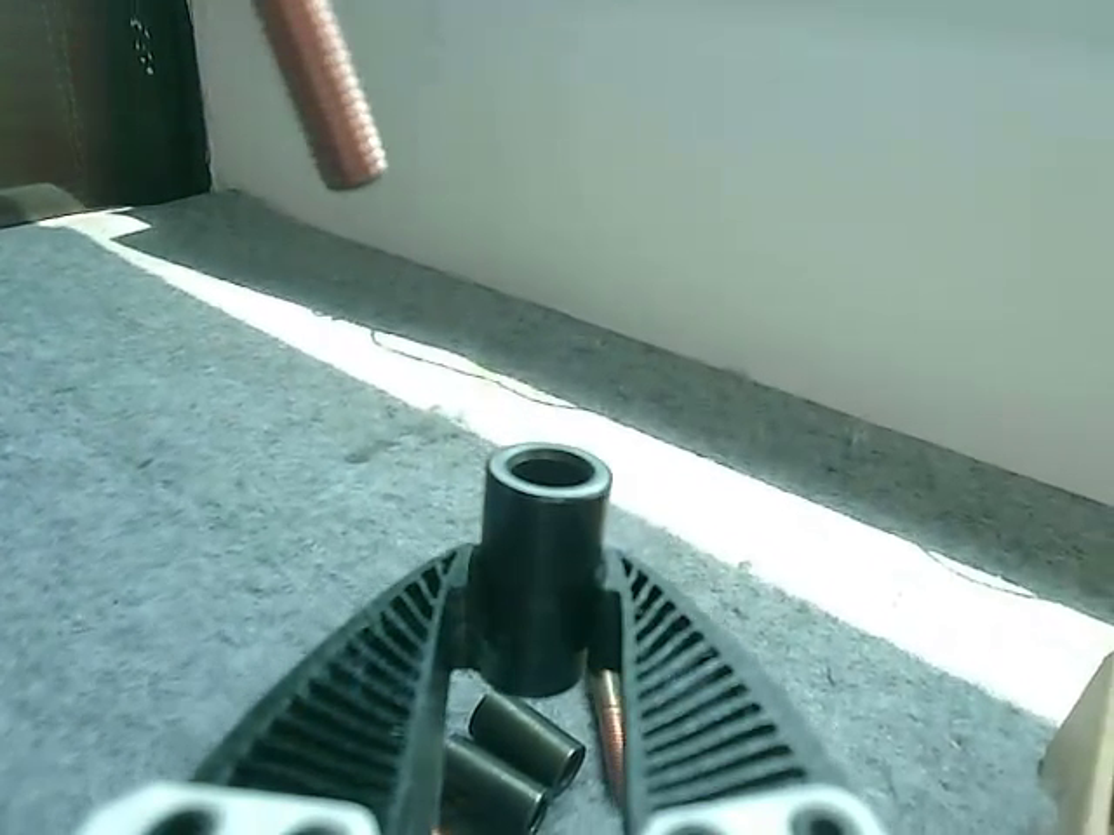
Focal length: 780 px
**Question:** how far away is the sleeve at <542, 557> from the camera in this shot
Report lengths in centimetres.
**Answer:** 11.4 centimeters.

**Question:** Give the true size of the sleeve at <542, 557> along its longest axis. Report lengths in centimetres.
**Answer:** 3.9 centimeters.

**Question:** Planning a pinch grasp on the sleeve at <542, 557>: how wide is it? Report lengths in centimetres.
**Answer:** 1.8 centimeters.

